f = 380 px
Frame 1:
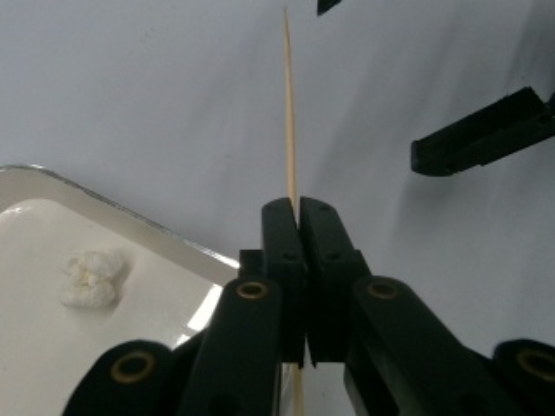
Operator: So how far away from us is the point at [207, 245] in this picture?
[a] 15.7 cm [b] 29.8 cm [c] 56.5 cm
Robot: [a] 15.7 cm
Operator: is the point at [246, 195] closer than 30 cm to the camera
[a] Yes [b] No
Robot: [a] Yes
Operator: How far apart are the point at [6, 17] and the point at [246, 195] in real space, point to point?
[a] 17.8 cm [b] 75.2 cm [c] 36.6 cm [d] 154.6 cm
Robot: [a] 17.8 cm
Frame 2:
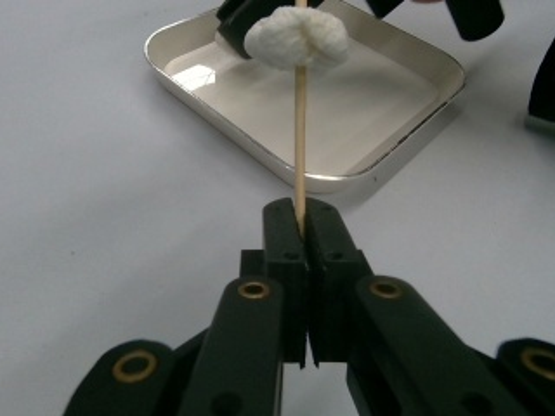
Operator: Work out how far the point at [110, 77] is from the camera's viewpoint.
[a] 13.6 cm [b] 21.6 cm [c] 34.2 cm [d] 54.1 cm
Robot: [b] 21.6 cm
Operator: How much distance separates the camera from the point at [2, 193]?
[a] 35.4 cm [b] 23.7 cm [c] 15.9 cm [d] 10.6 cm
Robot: [c] 15.9 cm
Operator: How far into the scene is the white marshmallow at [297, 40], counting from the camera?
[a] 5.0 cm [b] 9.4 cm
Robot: [b] 9.4 cm
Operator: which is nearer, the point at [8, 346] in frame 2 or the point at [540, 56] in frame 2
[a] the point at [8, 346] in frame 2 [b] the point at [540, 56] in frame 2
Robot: [a] the point at [8, 346] in frame 2
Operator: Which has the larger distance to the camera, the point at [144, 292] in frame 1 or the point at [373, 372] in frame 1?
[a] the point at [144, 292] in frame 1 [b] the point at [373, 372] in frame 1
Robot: [a] the point at [144, 292] in frame 1
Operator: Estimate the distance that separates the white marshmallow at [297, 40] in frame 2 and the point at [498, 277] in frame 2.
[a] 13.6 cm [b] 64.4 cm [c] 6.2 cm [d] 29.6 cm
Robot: [a] 13.6 cm
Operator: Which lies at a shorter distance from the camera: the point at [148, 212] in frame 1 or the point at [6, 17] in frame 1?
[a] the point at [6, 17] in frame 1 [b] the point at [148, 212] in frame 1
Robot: [b] the point at [148, 212] in frame 1
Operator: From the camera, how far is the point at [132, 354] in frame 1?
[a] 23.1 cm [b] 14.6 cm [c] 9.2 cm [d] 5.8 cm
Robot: [d] 5.8 cm
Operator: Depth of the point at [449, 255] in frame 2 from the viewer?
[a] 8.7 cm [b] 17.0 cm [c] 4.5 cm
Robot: [b] 17.0 cm
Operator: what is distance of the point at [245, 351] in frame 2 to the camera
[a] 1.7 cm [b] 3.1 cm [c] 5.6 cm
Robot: [c] 5.6 cm
